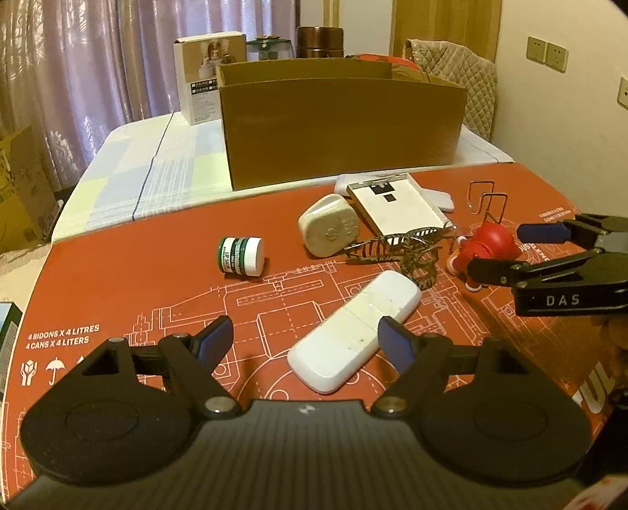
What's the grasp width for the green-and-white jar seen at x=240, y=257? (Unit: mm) Edge to edge, the green-and-white jar seen at x=240, y=257 spans 38mm.
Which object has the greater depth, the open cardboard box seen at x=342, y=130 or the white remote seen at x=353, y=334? Comparing the white remote seen at x=353, y=334 and the open cardboard box seen at x=342, y=130, the more distant object is the open cardboard box.
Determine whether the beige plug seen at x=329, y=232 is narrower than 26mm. No
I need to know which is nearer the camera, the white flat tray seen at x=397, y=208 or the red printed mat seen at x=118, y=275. Of the white flat tray seen at x=397, y=208 and the red printed mat seen at x=118, y=275, the shallower in depth is the red printed mat.
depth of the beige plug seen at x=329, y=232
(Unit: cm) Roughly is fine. The beige plug seen at x=329, y=232 sits 24cm from the camera.
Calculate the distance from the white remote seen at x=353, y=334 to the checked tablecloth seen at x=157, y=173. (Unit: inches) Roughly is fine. The distance of the white remote seen at x=353, y=334 from the checked tablecloth seen at x=157, y=173 is about 14in.
